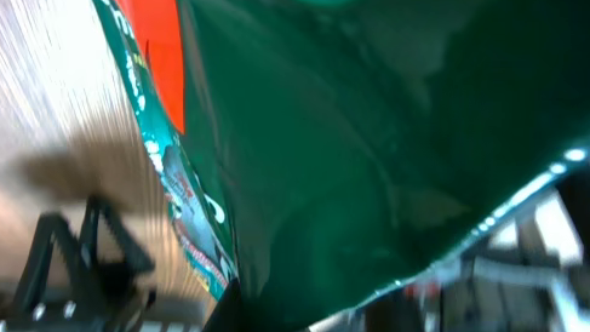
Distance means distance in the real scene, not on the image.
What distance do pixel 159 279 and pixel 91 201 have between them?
0.22m

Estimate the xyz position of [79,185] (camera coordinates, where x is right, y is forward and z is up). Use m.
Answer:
(-0.173, 0.300, -0.016)

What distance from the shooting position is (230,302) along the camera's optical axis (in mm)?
76

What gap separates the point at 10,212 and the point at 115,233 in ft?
0.38

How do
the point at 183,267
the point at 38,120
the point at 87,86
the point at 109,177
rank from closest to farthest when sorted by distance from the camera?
the point at 87,86
the point at 38,120
the point at 109,177
the point at 183,267

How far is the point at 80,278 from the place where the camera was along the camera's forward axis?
0.815ft

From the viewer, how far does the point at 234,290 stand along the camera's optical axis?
8.2 cm

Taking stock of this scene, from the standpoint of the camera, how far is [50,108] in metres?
0.22

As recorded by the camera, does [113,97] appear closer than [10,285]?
Yes

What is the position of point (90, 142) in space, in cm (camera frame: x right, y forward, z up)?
(-13.8, 25.1, 1.6)

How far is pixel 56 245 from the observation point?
0.26 metres

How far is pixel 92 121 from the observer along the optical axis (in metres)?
0.23

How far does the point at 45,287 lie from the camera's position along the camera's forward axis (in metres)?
0.26

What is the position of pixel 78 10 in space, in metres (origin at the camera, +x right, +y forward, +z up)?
(-0.098, 0.166, 0.071)

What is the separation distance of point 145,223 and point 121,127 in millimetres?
148

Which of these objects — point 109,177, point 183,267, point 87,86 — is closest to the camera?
point 87,86

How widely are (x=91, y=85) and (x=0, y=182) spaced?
0.16m

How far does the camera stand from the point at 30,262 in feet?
0.82

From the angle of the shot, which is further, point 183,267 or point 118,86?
point 183,267

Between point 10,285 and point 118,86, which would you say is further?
point 10,285

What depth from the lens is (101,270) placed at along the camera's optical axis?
31.7 cm

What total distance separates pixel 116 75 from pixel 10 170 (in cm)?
15.4

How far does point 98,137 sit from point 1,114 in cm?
5.9
